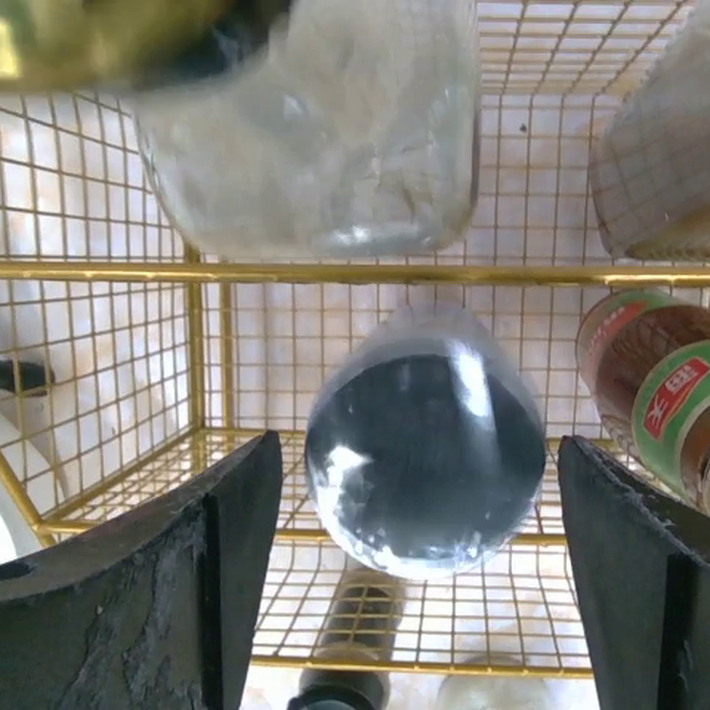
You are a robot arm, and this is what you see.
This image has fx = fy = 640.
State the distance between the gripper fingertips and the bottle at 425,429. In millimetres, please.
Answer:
About 15 mm from the bottle at 425,429.
